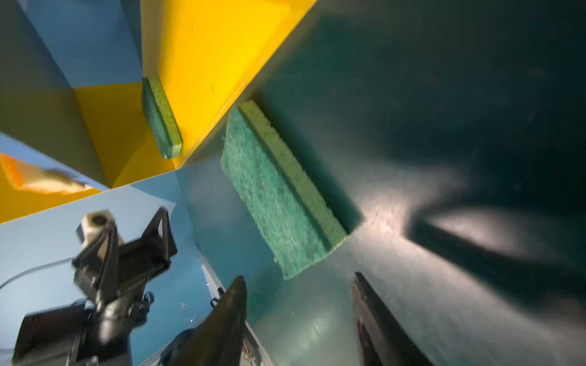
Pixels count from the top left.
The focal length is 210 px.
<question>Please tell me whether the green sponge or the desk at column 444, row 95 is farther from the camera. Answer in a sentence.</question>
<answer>Checking the green sponge against the desk, the farther from the camera turns out to be the green sponge.</answer>
